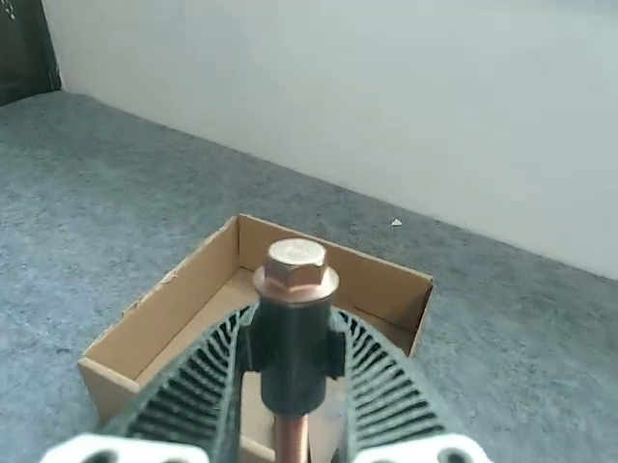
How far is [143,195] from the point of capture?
44.2 centimetres

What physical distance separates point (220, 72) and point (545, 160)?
344mm

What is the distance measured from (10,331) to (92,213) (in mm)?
145

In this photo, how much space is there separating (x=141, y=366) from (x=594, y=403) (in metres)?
0.287

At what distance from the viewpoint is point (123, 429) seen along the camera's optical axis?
7.5 centimetres

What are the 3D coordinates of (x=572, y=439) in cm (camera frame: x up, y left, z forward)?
(-12.3, -14.9, 25.7)

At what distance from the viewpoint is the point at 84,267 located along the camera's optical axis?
34.9 cm

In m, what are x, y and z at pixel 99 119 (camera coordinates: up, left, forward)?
(0.149, 0.292, 0.578)

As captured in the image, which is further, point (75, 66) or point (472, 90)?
point (75, 66)

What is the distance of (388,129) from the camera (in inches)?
16.50

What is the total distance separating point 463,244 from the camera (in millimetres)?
407

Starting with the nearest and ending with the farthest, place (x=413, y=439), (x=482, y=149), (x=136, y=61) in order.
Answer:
(x=413, y=439) → (x=482, y=149) → (x=136, y=61)

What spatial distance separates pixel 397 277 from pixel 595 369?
0.151m

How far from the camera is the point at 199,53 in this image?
0.488 meters

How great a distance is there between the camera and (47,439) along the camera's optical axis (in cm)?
23.5

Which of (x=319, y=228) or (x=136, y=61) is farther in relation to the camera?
(x=136, y=61)

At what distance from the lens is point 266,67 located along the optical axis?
0.454 m

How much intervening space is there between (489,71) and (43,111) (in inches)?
22.09

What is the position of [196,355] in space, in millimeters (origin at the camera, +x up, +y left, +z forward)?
(-27, 27, 97)

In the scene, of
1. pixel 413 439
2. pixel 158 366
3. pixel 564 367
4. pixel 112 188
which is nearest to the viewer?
pixel 413 439

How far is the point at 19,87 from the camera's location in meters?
0.600
